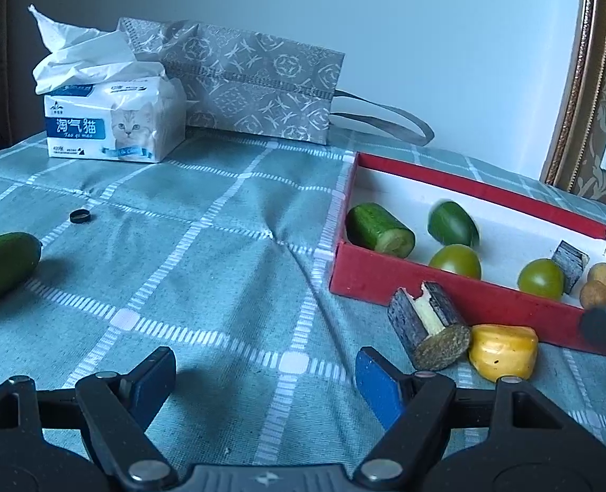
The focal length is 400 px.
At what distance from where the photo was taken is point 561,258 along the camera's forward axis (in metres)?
0.271

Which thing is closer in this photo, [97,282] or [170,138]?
[97,282]

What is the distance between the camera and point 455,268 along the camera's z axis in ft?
0.735

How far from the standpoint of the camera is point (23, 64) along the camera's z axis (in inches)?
29.04

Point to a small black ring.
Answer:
(79, 217)

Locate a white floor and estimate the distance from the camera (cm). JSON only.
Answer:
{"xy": [504, 258], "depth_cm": 30.6}

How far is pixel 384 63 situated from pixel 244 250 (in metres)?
0.586

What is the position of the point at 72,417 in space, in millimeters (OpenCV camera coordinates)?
(-56, 43, 80)

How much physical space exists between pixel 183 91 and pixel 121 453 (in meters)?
0.412

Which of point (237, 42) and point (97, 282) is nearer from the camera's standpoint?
point (97, 282)

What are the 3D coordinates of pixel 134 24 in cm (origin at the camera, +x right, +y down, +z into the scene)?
(-20.7, -28.7, 41.5)

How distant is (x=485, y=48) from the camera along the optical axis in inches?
24.87

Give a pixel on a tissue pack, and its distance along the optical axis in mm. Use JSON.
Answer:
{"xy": [114, 119], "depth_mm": 329}

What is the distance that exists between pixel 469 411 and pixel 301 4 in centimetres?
75.0

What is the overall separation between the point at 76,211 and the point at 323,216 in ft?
0.624

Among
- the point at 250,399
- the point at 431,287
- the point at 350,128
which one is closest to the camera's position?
the point at 250,399

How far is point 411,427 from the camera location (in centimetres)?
7.6

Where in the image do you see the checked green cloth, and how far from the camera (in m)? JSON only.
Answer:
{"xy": [217, 278], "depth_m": 0.226}

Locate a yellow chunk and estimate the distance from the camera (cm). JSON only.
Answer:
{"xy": [504, 352], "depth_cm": 17.9}

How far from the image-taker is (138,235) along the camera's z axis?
0.249 m

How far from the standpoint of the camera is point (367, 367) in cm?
13.5

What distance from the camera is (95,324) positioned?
17.7 cm

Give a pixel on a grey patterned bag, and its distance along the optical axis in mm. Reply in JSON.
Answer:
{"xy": [249, 76], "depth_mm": 445}
